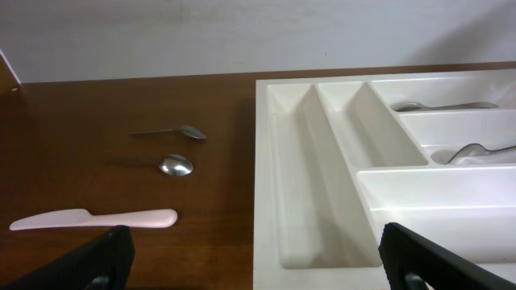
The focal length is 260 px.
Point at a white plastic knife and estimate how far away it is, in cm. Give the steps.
Pixel: (68, 217)
Endpoints: (17, 220), (176, 217)
Size in the image = √((176 - 17)² + (220 - 217)²) = 159 px
Physical size ≈ 17.5 cm
Depth = focal length · physical size / size in the image = 260 · 17.5 / 159 = 28.6 cm
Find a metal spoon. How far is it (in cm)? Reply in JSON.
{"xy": [473, 149], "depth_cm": 34.0}
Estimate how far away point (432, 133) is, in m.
0.345
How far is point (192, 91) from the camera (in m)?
0.520
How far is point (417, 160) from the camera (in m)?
0.271
